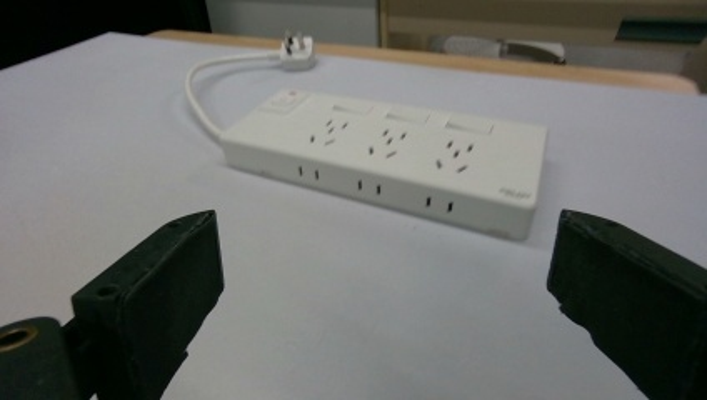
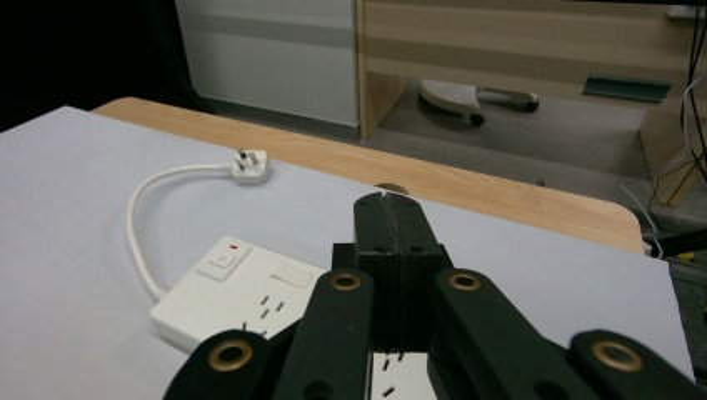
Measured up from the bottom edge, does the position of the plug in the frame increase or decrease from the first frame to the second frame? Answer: decrease
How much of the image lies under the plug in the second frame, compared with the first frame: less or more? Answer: less
